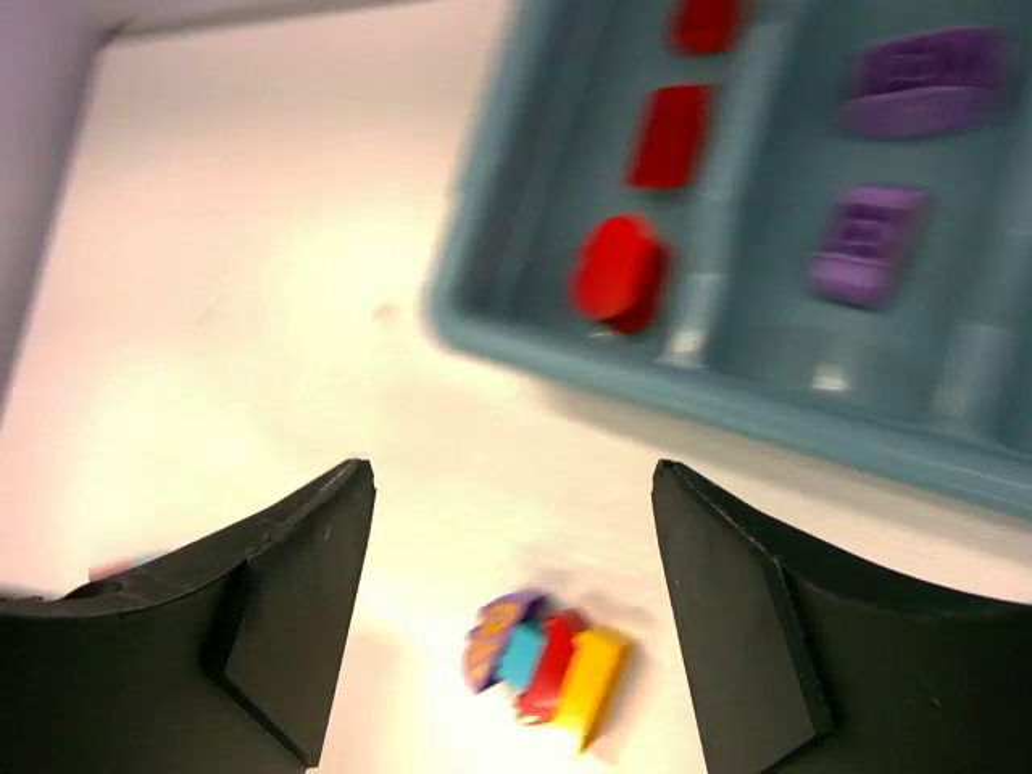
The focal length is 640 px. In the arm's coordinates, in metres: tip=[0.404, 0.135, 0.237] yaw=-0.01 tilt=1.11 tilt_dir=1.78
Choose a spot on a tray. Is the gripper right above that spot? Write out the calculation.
Tray: pixel (905, 391)
Where the gripper would land: (690, 498)
Error right in the image: about 0.111 m
Error up in the image: about 0.050 m
Image right, in the arm's axes = (cos(yaw), sin(yaw)) = (cos(-0.01), sin(-0.01)) = (1.000, -0.010)
Image up, in the arm's axes = (-sin(yaw), cos(yaw)) = (0.010, 1.000)
Move = error right * image right + error up * image up = 0.111 * (1.000, -0.010) + 0.050 * (0.010, 1.000) = (0.112, 0.049) m
Goal = tip + move = (0.404, 0.135) + (0.112, 0.049) = (0.516, 0.184) m
Length of the move = sqrt(0.112^2 + 0.049^2) = 0.122 m
Lined up (within 0.02 m)? 0.122 >= 0.02, so no
